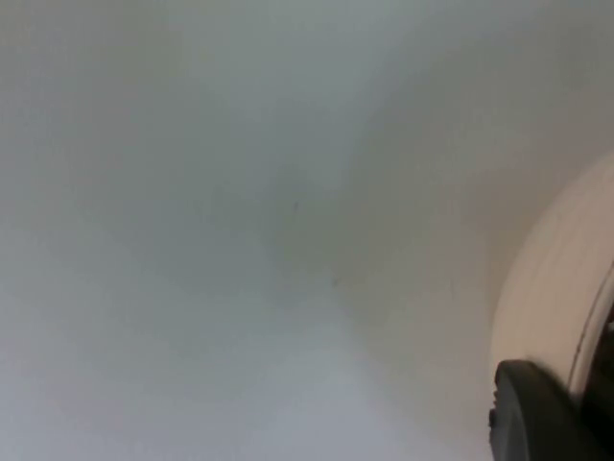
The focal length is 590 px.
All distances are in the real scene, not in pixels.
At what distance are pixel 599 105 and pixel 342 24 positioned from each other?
0.278ft

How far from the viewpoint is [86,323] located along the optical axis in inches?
6.46

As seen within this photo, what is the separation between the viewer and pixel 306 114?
0.169 m

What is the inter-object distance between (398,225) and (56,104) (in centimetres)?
10.1

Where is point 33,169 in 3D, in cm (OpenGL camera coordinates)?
(-7.3, 1.9, -15.7)

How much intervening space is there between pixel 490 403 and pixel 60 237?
14.0cm

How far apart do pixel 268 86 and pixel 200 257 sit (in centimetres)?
5.2

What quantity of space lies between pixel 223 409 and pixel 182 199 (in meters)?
0.063

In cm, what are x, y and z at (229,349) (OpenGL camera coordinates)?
(-2.4, -3.2, -17.3)

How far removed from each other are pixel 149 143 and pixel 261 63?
3.8 centimetres

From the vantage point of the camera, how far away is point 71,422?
167 millimetres

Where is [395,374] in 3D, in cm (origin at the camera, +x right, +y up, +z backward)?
(2.6, -4.1, -18.3)

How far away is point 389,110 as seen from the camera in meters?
0.173

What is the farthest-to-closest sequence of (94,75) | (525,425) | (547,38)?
(547,38)
(94,75)
(525,425)

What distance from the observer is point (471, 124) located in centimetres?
17.8

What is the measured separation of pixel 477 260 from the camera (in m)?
0.184

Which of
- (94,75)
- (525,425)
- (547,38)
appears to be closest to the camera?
(525,425)

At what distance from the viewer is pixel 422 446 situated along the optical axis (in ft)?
0.615

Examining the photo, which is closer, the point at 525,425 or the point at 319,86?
the point at 525,425

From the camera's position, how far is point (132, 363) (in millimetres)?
168

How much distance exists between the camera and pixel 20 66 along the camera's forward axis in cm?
15.4
